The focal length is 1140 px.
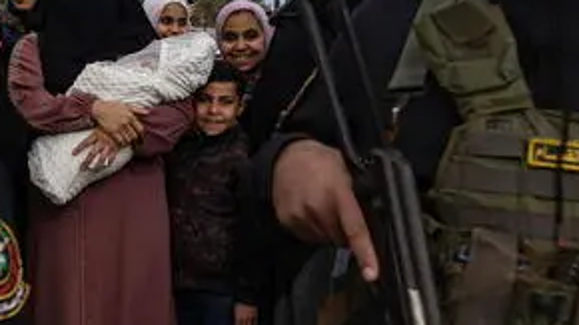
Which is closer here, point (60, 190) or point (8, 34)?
point (60, 190)

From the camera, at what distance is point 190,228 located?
162 inches

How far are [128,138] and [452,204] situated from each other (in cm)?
207

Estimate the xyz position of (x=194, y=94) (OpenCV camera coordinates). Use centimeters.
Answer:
(-34, -24, 411)

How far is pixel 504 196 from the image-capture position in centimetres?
179

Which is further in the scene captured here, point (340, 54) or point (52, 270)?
point (52, 270)

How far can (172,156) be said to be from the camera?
4.18 m

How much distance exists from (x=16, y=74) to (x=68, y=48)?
202 millimetres

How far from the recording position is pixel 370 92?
1829 mm

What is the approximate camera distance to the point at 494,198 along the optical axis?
1.79 metres

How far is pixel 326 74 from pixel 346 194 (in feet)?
0.74

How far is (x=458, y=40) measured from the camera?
6.04ft

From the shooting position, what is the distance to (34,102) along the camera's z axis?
376 centimetres

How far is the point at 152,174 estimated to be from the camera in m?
3.93

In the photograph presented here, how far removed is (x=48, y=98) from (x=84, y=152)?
243 millimetres

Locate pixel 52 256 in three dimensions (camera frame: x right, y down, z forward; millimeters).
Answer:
(-783, 311, 3755)

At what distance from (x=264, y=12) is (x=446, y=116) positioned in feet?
11.1

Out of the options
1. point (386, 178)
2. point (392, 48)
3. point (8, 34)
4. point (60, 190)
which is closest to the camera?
point (386, 178)

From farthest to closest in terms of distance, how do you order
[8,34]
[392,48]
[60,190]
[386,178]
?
[8,34] → [60,190] → [392,48] → [386,178]

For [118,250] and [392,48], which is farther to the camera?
[118,250]

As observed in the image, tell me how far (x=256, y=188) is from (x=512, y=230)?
0.43 m

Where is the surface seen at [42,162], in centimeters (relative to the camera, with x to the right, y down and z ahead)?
(-80, 0, 368)

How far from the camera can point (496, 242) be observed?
5.71 feet
